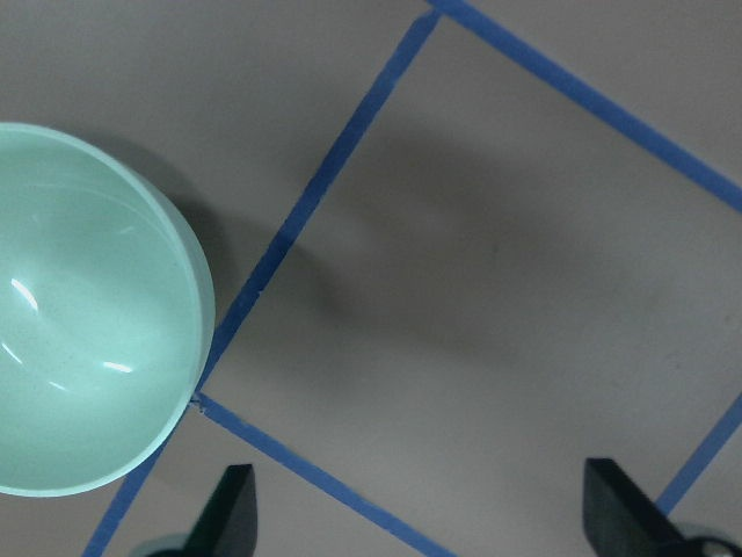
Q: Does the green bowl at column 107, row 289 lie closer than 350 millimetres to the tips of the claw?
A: Yes
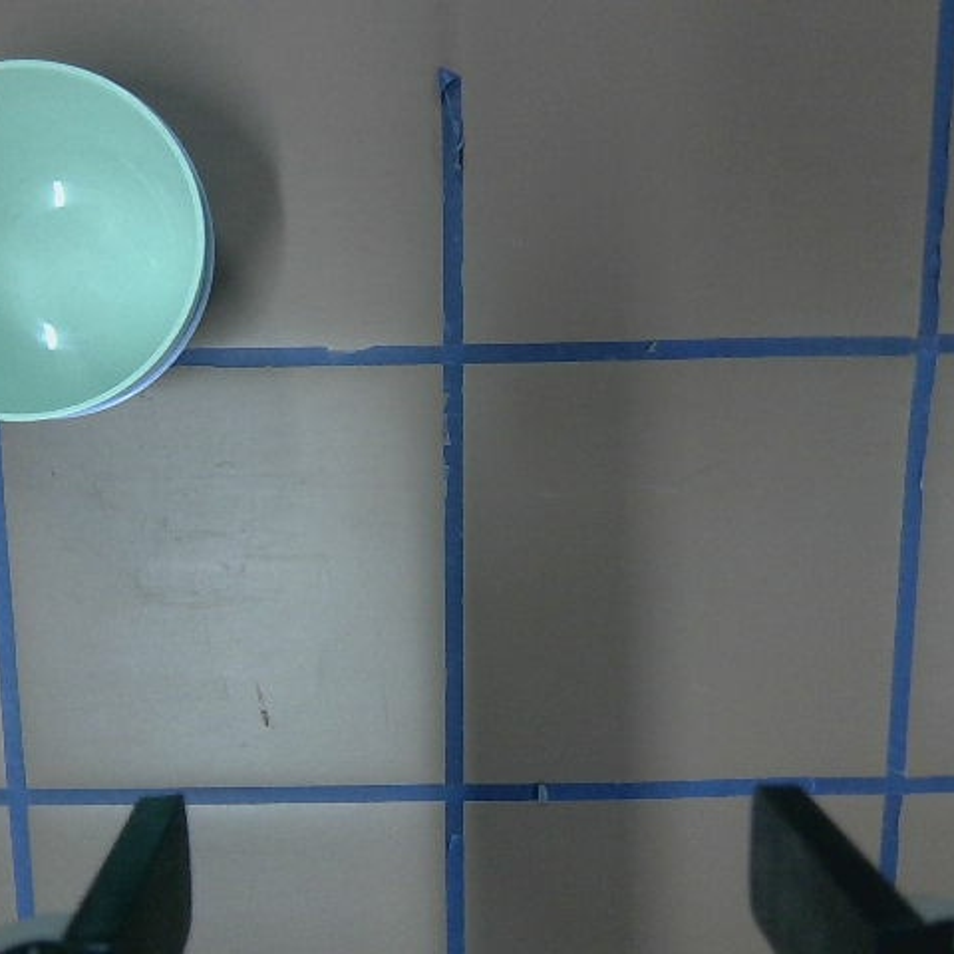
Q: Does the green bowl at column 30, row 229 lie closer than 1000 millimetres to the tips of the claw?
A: Yes
